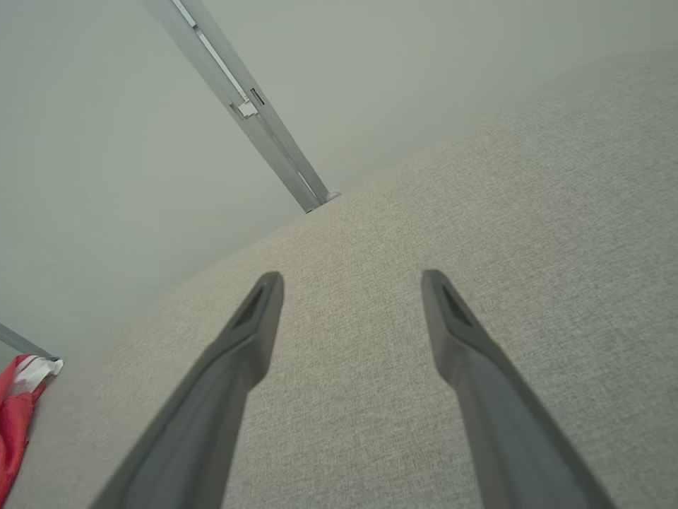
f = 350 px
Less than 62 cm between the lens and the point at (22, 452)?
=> Yes.
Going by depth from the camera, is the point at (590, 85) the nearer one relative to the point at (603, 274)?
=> No.
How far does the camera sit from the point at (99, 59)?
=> It's roughly 53.5 cm from the lens.
